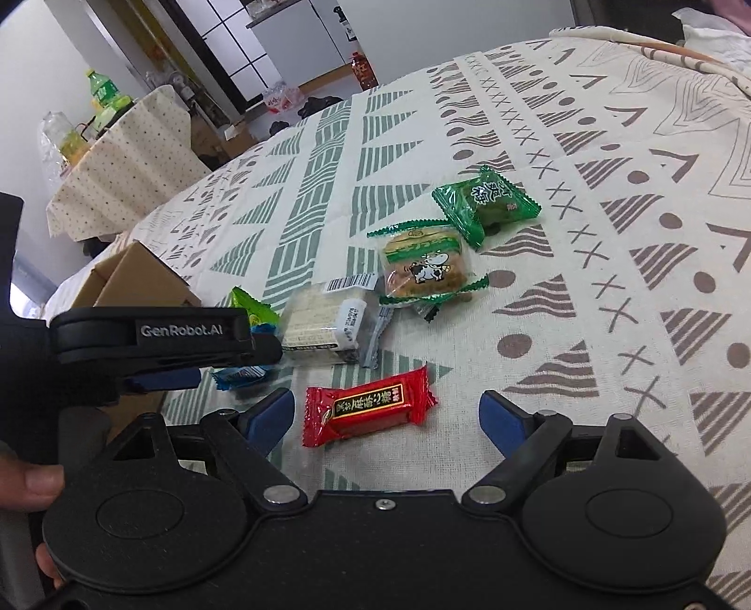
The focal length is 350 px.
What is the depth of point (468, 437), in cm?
15.1
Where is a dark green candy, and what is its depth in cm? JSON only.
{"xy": [486, 206], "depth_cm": 20.4}
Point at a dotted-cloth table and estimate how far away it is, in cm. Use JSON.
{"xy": [122, 164], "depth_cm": 68.3}
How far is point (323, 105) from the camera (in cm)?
170.1
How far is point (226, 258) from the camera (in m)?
0.35
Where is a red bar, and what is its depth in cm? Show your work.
Pixel: (369, 413)
Endpoints: (362, 385), (371, 433)
Size in pixels = sqrt((371 - 362)**2 + (433 - 385)**2) = 49 px
Actual size ~ 2.5 cm
Depth = focal length * actual size / size in pixels = 350 * 2.5 / 49 = 17.9 cm
